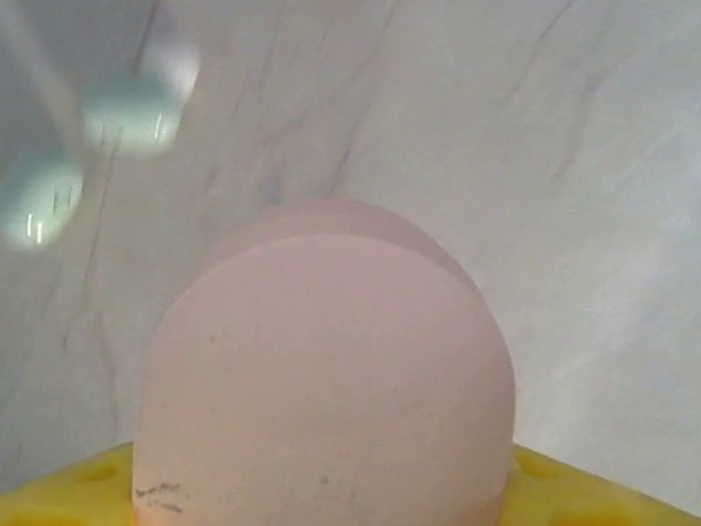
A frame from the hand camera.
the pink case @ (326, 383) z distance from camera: 6.8 centimeters
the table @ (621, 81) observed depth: 15.2 centimeters
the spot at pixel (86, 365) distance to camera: 14.3 centimeters
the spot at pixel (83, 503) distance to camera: 7.0 centimeters
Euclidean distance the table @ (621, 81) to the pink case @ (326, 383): 11.8 centimeters
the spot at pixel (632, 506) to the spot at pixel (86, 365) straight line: 11.3 centimeters
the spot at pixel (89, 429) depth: 14.4 centimeters
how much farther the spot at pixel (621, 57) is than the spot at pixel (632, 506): 8.0 centimeters
